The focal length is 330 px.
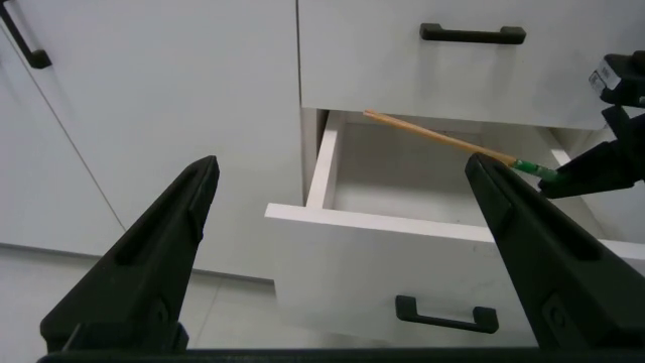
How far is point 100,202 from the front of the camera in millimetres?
610

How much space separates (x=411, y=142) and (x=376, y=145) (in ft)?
0.235

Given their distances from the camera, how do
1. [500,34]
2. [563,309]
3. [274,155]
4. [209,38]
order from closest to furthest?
[563,309] < [500,34] < [209,38] < [274,155]

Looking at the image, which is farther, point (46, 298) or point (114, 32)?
point (46, 298)

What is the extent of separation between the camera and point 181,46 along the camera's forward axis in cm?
39.7

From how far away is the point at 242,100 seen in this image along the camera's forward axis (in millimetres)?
433

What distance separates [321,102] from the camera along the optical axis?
421 millimetres

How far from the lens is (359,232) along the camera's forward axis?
294 mm

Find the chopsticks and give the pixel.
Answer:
[441,138]

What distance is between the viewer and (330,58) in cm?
38.4

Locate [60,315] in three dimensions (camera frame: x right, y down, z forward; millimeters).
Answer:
(-53, 26, 67)

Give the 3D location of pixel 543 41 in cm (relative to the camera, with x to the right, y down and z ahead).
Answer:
(23.7, -15.2, 34.6)

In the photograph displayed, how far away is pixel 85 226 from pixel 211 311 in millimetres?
313

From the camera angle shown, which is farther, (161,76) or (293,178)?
(293,178)

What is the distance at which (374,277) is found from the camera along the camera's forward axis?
33.8 cm

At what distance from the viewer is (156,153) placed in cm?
51.3

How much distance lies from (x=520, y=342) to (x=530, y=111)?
0.271m

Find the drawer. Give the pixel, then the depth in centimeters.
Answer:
[404,232], 28.7 centimeters
